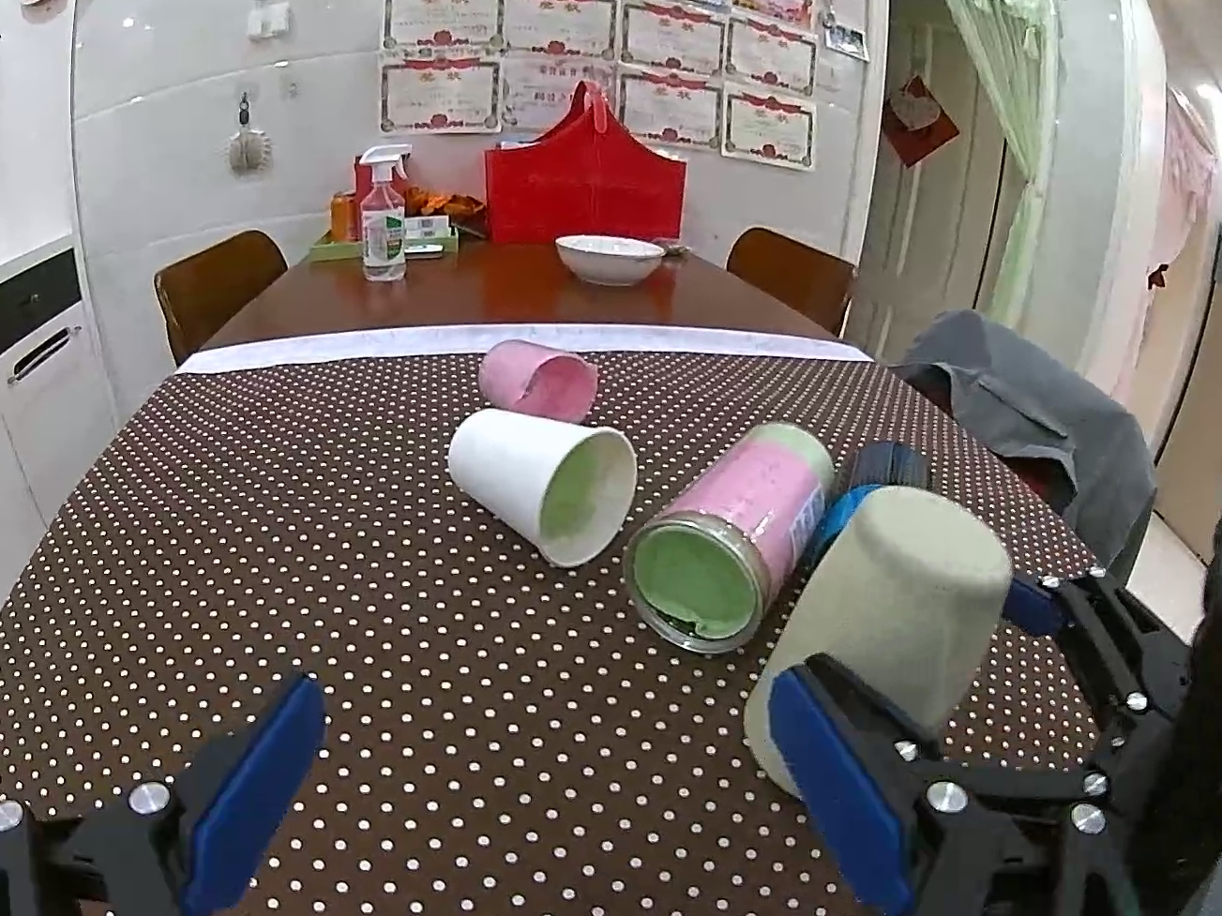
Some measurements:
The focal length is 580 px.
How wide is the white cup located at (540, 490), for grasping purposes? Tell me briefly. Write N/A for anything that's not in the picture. Somewhere near 0.064 m.
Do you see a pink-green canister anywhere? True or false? True.
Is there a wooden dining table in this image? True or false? True.
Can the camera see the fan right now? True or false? False.
